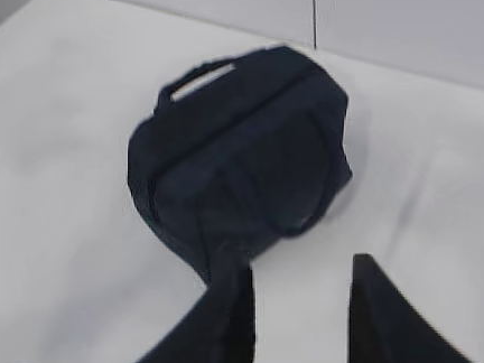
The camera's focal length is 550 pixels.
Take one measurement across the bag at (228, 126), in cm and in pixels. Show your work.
Actual size ≈ 22.3 cm
Edge pixels: (197, 67), (286, 237)
Size in pixels = √((286 − 197)² + (237 − 67)²) = 192 px
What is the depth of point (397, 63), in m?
0.81
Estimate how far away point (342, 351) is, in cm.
57.6
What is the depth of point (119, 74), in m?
0.86
